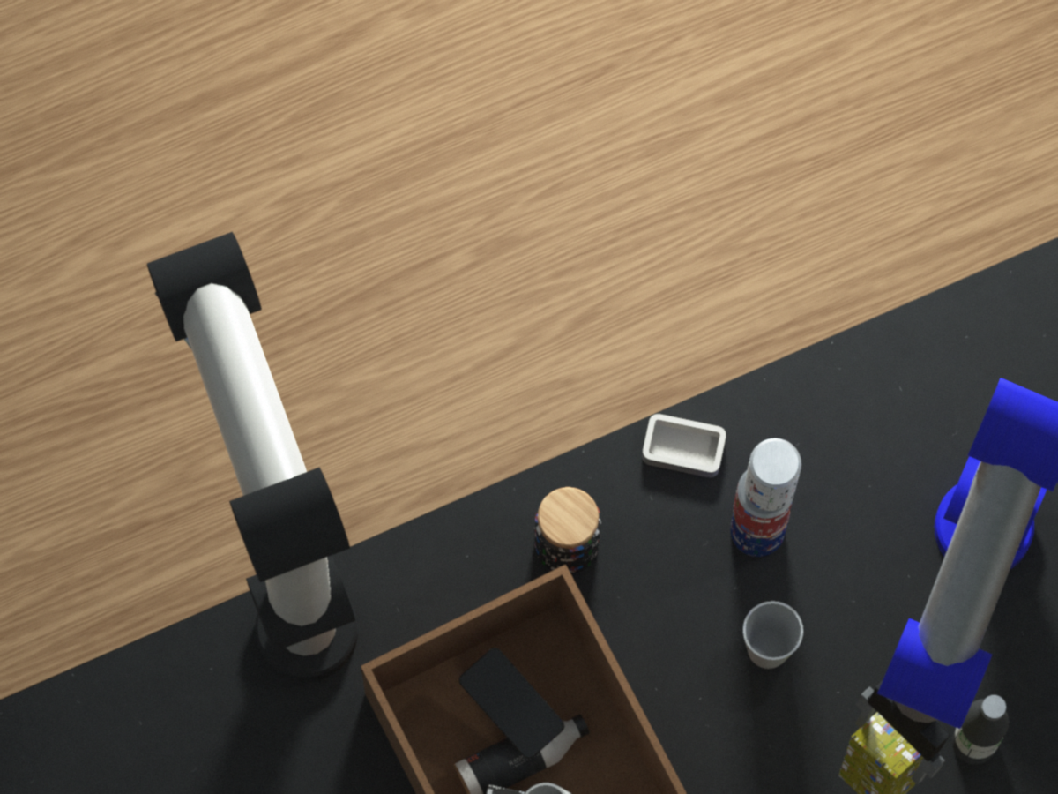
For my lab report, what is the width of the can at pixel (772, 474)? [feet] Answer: It measures about 0.2 feet.
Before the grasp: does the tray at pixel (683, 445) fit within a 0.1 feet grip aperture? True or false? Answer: False
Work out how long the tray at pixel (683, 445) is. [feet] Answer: 0.3 feet or so.
